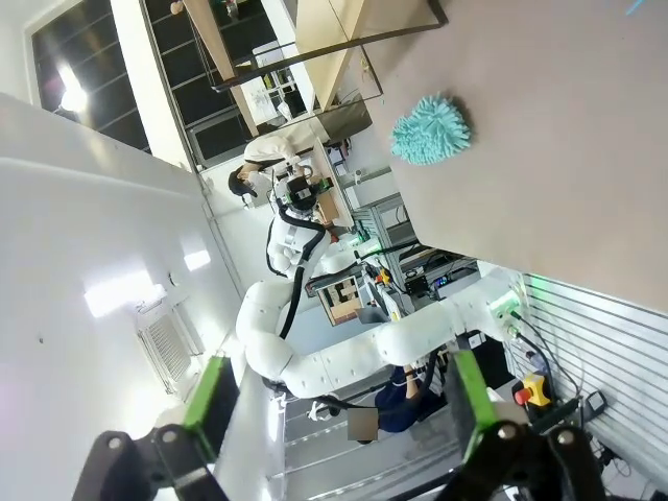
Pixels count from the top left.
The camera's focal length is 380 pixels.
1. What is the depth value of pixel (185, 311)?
around 3.41 m
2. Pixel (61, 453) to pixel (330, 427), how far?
around 3.70 m
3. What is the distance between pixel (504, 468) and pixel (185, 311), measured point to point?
around 3.69 m
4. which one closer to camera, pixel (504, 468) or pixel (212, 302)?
pixel (504, 468)
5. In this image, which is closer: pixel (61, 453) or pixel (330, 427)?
pixel (61, 453)
